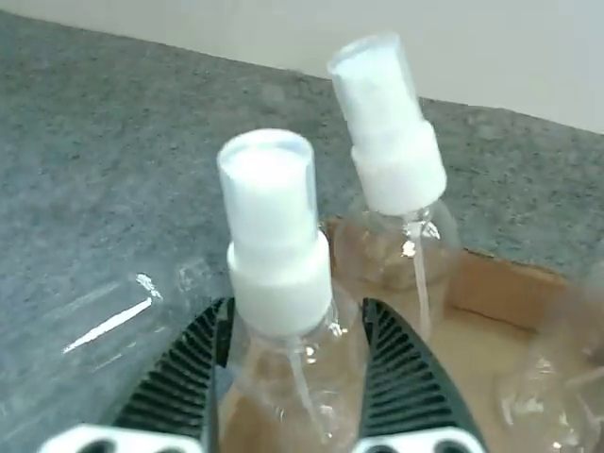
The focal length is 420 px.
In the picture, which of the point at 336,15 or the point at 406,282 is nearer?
the point at 406,282

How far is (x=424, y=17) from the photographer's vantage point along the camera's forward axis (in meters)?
0.287

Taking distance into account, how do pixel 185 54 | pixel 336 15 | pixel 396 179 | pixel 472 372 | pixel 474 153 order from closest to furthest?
pixel 396 179
pixel 472 372
pixel 474 153
pixel 336 15
pixel 185 54

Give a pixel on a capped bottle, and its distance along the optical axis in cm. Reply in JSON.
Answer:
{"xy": [275, 235], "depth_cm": 8.1}

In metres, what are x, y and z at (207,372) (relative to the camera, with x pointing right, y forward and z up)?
(-0.022, 0.090, -0.031)

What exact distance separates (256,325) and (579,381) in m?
0.165

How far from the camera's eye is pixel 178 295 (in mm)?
231

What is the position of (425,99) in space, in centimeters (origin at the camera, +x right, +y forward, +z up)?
(8.7, 32.8, 9.8)

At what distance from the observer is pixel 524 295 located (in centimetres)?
19.0

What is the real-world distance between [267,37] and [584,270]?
284 millimetres

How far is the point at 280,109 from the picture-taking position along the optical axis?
33.1cm

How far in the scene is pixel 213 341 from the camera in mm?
101

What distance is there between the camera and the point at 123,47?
40.3cm

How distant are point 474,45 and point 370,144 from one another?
227mm

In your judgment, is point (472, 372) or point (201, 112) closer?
point (472, 372)

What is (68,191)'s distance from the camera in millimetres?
286

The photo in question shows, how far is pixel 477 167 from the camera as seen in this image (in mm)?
279

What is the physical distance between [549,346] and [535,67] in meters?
0.184
